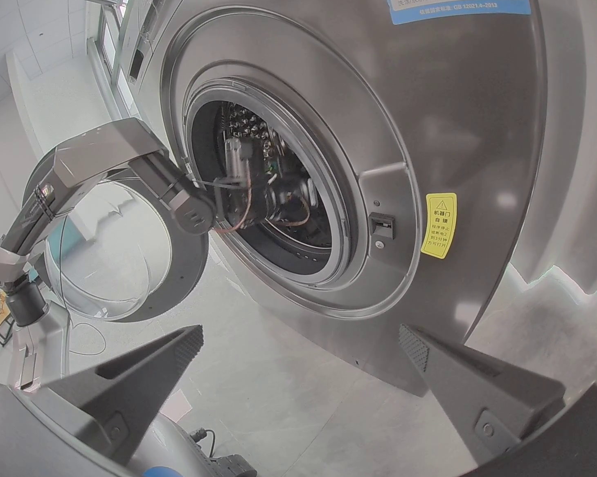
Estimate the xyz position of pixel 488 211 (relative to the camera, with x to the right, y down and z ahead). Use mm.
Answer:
(111, -14, 97)

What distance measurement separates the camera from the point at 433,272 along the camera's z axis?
15.4 centimetres

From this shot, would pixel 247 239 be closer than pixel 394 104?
No

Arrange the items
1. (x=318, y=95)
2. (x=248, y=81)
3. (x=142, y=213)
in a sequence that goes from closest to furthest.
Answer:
(x=318, y=95)
(x=248, y=81)
(x=142, y=213)

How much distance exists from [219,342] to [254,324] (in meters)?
0.138

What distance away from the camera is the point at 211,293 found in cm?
84.5

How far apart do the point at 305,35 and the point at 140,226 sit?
40.5 cm

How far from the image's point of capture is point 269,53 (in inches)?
4.90

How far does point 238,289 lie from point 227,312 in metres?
0.112

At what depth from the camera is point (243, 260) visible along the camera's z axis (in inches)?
19.36

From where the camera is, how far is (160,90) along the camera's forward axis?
251 mm

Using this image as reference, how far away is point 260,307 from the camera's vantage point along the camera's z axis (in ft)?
2.373

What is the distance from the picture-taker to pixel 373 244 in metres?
0.188

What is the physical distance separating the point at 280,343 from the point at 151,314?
1.199 ft

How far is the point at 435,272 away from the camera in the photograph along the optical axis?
152mm

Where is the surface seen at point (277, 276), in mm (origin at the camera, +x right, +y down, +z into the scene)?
(-43, 79, 434)

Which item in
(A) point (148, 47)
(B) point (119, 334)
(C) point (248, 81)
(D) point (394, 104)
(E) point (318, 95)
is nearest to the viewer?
(D) point (394, 104)

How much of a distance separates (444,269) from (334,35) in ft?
0.581

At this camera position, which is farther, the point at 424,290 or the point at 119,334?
the point at 119,334

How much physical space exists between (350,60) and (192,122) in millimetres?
249

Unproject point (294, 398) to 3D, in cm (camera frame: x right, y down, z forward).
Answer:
(-1.0, 40.2, 46.5)

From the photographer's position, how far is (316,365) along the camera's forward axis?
520mm

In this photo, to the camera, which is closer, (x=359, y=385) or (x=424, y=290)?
(x=424, y=290)
